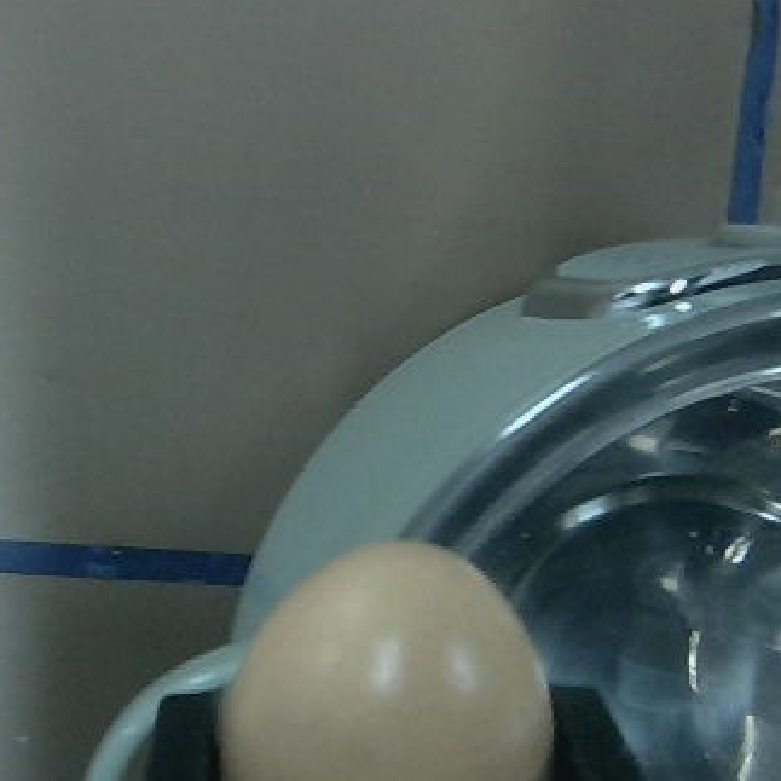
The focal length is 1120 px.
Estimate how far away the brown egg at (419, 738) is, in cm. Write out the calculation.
Real span ≈ 4.2 cm
Edges: (221, 738), (550, 738)
Apparent span = 550 − 221 = 329 px
Depth = focal length × real span / apparent span = 1120 × 4.2 / 329 = 14.3 cm
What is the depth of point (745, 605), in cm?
30.9
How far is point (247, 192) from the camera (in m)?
0.34
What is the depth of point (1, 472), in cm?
33.6
